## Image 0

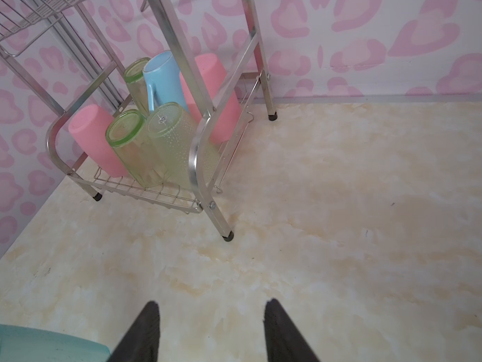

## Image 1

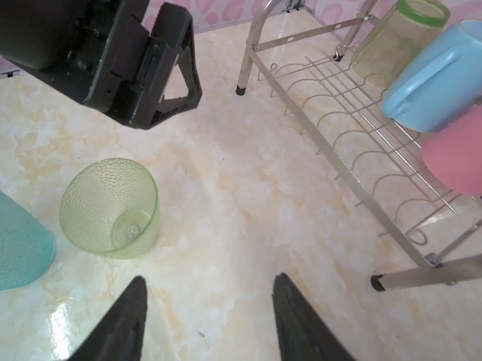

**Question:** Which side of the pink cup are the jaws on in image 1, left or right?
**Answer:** Left.

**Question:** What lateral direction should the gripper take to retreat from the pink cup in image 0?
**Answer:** Right.

